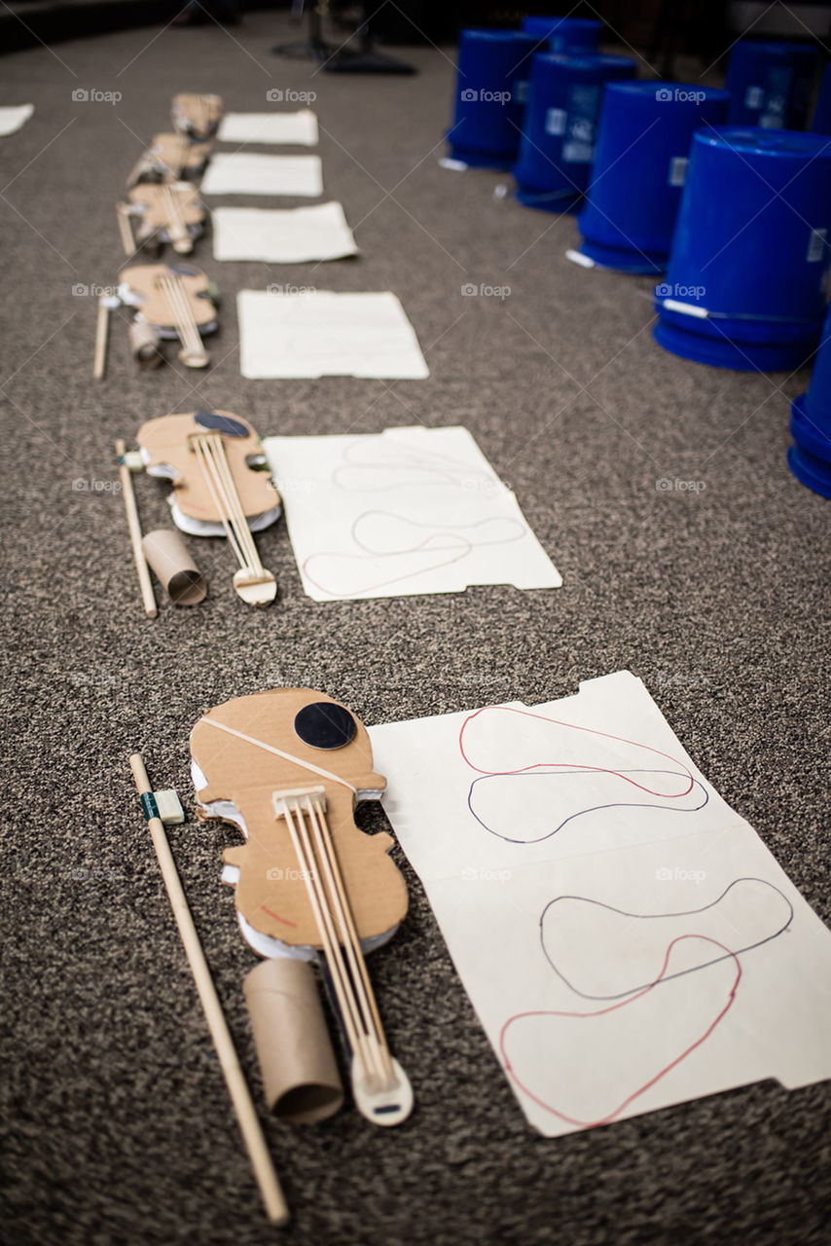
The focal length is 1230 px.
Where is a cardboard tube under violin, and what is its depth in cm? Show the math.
Position in the image: (293, 1042)
Edge pixels: (273, 960), (311, 1122)
Size in pixels = sqrt((311 - 273)**2 + (1122 - 960)**2) = 166 px
True size ~ 12.3 cm
Depth = focal length * true size / size in pixels = 1230 * 12.3 / 166 = 91.1 cm
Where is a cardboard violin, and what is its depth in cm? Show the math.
Position in the image: (307, 890)
Edge pixels: (273, 692), (337, 1107)
Size in pixels = sqrt((337 - 273)**2 + (1107 - 692)**2) = 420 px
True size ~ 33.6 cm
Depth = focal length * true size / size in pixels = 1230 * 33.6 / 420 = 98.4 cm
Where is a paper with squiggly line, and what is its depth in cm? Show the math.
Position in the image: (401, 515)
Edge pixels: (279, 488), (559, 572)
Size in pixels = sqrt((559 - 279)**2 + (572 - 488)**2) = 292 px
True size ~ 34.5 cm
Depth = focal length * true size / size in pixels = 1230 * 34.5 / 292 = 145.3 cm
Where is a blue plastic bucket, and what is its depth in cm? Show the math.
Position in the image: (642, 169)
Edge pixels: (609, 267), (671, 83)
Size in pixels = sqrt((671 - 609)**2 + (267 - 83)**2) = 194 px
True size ~ 33.3 cm
Depth = focal length * true size / size in pixels = 1230 * 33.3 / 194 = 211.1 cm
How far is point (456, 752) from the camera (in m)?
1.149
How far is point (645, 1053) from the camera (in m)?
0.943
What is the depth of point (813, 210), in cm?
171.4
